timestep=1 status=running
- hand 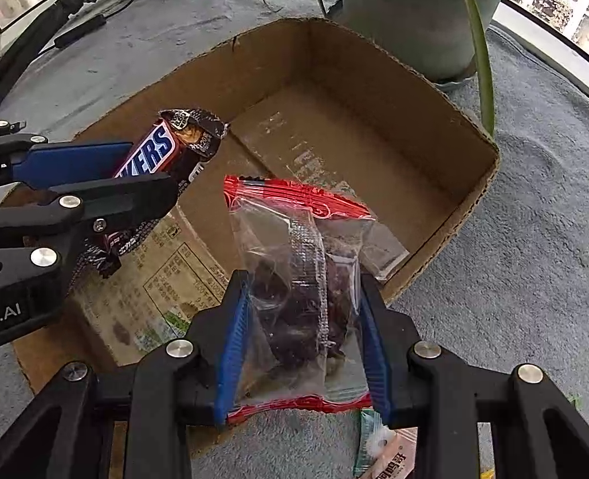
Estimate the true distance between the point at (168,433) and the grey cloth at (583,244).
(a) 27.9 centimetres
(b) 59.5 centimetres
a
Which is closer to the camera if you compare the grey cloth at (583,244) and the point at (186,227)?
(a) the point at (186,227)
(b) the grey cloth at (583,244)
a
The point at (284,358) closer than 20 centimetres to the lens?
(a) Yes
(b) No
a
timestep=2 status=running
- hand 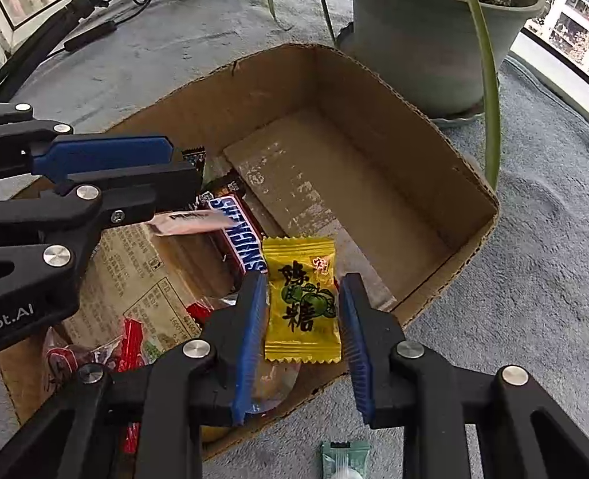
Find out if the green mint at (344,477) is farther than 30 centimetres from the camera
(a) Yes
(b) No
b
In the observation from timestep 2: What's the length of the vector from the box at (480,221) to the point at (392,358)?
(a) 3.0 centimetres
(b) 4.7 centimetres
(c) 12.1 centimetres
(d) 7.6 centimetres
c
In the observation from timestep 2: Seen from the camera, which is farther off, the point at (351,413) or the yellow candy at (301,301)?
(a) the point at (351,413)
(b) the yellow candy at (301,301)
a
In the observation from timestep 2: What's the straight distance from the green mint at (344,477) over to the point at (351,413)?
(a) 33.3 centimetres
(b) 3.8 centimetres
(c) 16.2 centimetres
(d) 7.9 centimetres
b
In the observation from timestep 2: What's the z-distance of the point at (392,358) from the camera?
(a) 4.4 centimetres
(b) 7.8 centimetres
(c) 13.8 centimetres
b
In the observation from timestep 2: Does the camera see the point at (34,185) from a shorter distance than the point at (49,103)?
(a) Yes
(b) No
a
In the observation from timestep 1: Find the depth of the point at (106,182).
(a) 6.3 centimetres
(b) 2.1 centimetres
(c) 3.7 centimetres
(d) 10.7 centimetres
d
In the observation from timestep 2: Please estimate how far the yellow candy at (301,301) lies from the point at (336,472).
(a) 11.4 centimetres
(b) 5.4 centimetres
a
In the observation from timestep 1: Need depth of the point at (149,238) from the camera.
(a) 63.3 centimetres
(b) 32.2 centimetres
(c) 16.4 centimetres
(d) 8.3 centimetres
c
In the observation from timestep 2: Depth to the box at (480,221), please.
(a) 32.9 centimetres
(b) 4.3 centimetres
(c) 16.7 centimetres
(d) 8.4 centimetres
c
